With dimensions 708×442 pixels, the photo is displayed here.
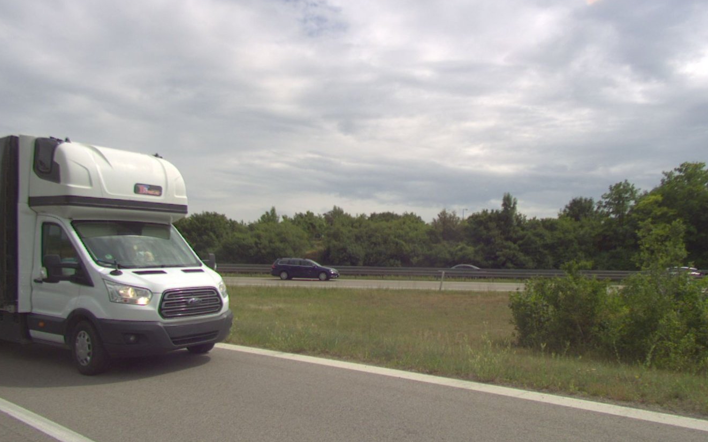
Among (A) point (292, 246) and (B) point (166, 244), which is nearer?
(B) point (166, 244)

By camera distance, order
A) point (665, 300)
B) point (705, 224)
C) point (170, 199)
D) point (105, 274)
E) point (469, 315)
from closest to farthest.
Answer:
point (105, 274), point (170, 199), point (665, 300), point (469, 315), point (705, 224)

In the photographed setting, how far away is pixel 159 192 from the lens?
872cm

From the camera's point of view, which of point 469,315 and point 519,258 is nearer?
point 469,315

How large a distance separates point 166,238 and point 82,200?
147 cm

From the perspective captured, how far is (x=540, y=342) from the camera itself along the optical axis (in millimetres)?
13764

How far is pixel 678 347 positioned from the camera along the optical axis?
38.3 ft

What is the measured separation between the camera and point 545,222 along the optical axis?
6164cm

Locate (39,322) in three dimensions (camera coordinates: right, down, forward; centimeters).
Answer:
(-440, 139, 748)

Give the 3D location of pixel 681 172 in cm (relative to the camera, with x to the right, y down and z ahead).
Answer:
(3539, -508, 5753)

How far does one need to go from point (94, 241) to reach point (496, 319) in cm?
1628

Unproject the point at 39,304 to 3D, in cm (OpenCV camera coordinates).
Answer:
(-435, 113, 742)

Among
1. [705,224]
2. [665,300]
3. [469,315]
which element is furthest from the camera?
[705,224]

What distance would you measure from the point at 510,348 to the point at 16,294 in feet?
35.5

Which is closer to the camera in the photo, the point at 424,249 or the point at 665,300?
the point at 665,300

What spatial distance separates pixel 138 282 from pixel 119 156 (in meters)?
2.42

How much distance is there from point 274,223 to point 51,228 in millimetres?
61994

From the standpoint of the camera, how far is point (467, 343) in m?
14.7

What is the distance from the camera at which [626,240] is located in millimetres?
56807

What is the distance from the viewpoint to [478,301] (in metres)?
24.4

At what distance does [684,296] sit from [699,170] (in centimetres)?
5154

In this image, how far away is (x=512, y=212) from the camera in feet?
199

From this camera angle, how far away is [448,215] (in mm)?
63094
